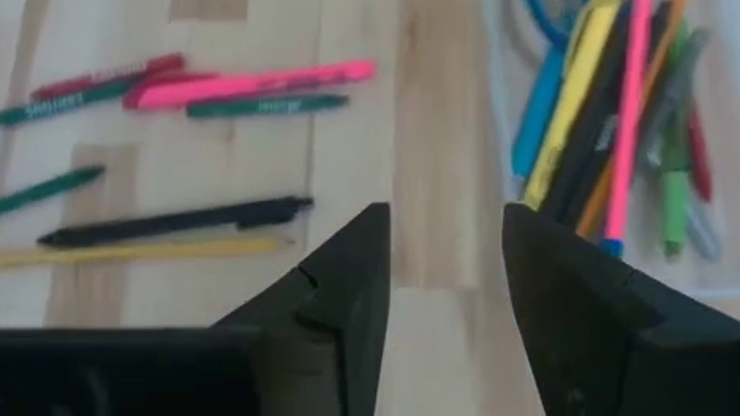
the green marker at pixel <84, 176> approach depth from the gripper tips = 15.5 cm
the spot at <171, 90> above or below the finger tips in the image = above
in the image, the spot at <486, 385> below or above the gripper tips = below
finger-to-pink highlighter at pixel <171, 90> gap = 22.3 cm
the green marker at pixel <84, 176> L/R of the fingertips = left
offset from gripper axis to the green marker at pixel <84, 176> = 18.1 cm to the left, then 6.1 cm down
